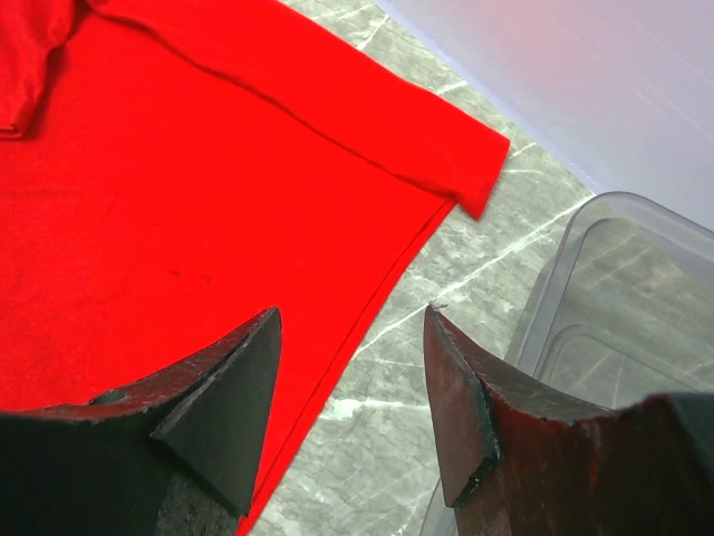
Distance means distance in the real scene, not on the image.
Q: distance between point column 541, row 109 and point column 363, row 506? 33.6 centimeters
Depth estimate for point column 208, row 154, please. 34.1 centimeters
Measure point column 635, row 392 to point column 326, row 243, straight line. 26.7 centimeters
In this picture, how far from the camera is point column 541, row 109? 36.4 centimeters
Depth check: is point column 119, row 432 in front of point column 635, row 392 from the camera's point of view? yes
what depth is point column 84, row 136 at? 33.2 centimeters
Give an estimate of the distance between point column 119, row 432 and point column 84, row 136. 35.4 centimeters
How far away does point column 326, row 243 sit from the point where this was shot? 33.6 centimeters
